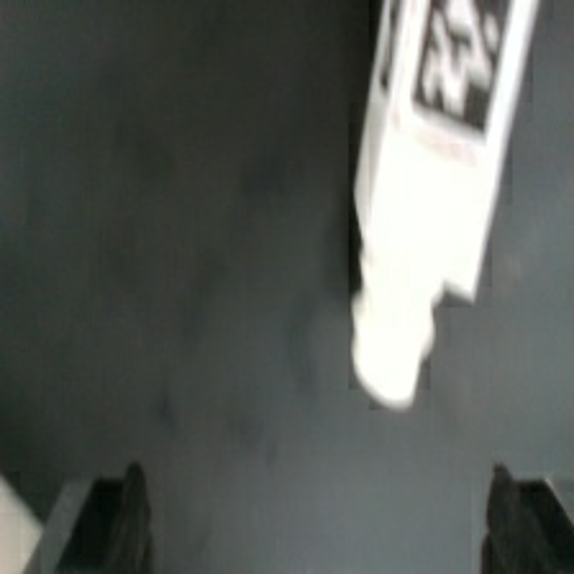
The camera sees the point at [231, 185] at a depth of 13.9 centimetres.
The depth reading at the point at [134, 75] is 13.3 centimetres.
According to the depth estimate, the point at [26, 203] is 14.3 centimetres from the camera.
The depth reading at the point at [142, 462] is 16.3 centimetres.
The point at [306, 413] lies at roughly 15.5 centimetres from the camera.
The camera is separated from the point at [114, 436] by 16.1 centimetres.
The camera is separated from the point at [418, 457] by 15.6 centimetres.
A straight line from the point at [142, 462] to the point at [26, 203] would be 6.8 centimetres long.
